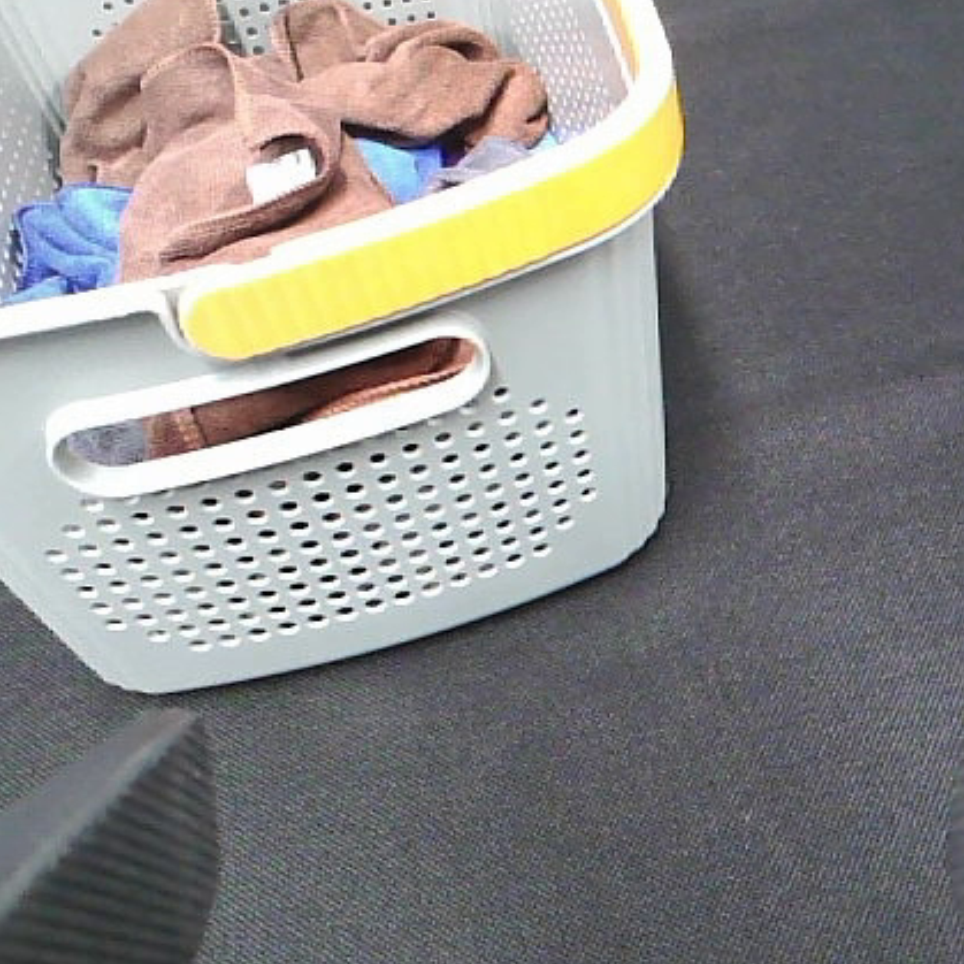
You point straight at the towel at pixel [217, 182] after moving 0.143 metres left and 0.024 metres up.
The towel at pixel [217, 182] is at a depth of 0.469 metres.
